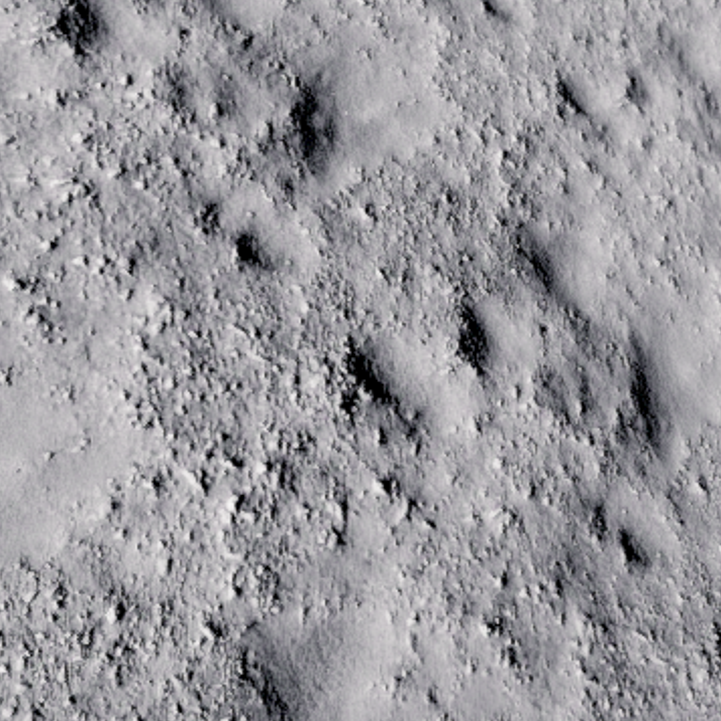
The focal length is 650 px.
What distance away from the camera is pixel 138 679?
4.33 m

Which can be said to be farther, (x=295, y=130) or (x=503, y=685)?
(x=295, y=130)

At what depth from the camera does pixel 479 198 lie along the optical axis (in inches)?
240

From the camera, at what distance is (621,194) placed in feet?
21.8

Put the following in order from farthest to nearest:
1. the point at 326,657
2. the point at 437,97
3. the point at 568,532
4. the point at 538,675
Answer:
the point at 437,97 → the point at 568,532 → the point at 538,675 → the point at 326,657

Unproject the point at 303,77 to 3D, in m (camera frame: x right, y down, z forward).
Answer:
(-0.50, -2.62, 5.87)

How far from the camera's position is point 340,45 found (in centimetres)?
606

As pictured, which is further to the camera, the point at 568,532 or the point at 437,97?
the point at 437,97

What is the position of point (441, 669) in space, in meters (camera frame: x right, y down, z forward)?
(0.62, 2.17, 4.81)

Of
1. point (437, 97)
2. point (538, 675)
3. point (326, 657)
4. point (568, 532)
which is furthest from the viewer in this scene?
point (437, 97)

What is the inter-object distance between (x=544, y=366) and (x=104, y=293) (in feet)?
11.9

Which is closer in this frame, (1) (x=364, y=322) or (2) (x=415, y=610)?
(2) (x=415, y=610)

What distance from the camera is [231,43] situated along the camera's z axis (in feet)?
18.8

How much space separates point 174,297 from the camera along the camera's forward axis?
5.00 metres

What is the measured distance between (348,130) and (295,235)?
48.6 inches

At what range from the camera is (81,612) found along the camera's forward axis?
4349 mm

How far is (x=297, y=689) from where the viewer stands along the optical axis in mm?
4539

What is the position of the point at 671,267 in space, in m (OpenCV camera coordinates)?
(3.43, -1.02, 6.60)

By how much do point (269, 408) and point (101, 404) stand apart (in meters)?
1.08

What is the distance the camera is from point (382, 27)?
246 inches

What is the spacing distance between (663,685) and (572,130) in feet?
17.7

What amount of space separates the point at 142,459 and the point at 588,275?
4317 mm

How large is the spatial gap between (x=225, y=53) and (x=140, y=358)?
283 centimetres
